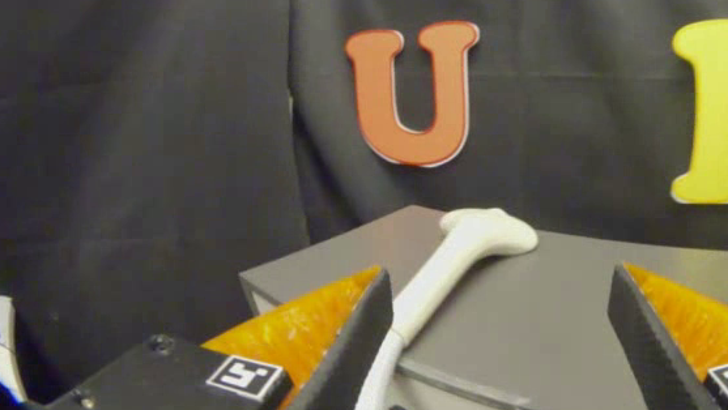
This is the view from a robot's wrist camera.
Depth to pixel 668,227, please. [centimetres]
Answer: It's roughly 51.1 centimetres from the lens.
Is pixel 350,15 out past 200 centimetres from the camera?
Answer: no
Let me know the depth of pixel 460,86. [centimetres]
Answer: The depth is 66.9 centimetres.
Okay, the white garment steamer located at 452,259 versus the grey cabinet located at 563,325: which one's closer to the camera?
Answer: The nearer one is the grey cabinet.
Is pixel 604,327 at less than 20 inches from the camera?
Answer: yes
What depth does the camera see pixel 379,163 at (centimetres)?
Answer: That's 86.3 centimetres.
